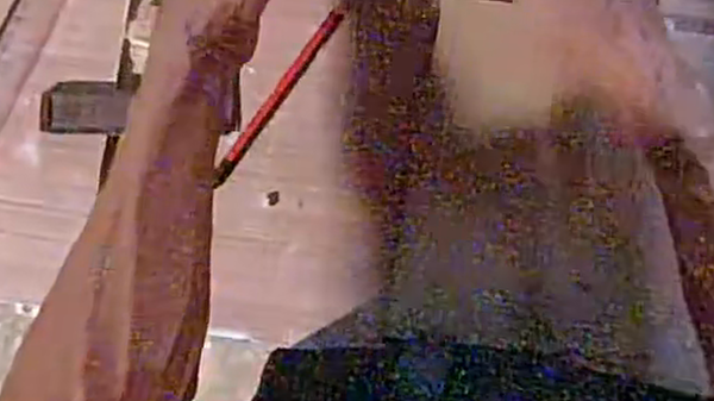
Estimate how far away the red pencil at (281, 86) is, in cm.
53.5
